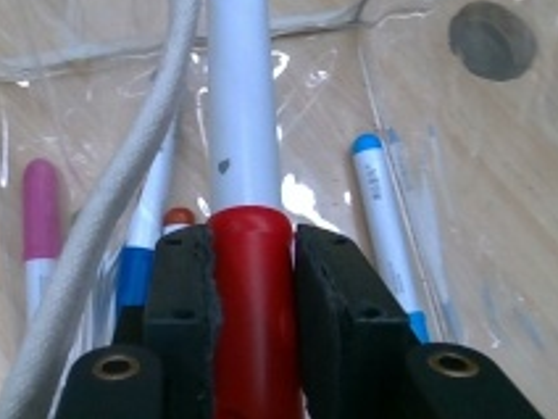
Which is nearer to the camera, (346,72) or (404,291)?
(404,291)

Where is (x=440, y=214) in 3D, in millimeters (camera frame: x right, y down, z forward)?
(80, 3, 302)

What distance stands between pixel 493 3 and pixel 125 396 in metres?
0.345

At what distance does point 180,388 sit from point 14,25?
0.856 ft

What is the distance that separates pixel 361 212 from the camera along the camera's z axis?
29.2 centimetres

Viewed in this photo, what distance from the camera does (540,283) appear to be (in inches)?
12.00

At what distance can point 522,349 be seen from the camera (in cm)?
29.2

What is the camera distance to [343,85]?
30.9 centimetres

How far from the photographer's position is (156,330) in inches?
2.89

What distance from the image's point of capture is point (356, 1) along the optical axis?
1.065 feet

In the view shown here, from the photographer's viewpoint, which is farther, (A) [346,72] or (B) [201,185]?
(A) [346,72]

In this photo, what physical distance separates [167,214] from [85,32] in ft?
0.348

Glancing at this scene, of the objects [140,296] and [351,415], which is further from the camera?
[140,296]

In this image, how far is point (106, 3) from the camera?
0.290 meters

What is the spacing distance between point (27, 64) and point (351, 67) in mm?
165

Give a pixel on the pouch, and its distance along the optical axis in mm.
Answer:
(43,22), 279 mm

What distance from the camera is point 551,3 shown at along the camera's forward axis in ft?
1.172

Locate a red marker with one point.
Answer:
[246, 312]

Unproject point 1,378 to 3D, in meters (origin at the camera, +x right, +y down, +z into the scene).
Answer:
(-0.120, 0.073, 0.230)
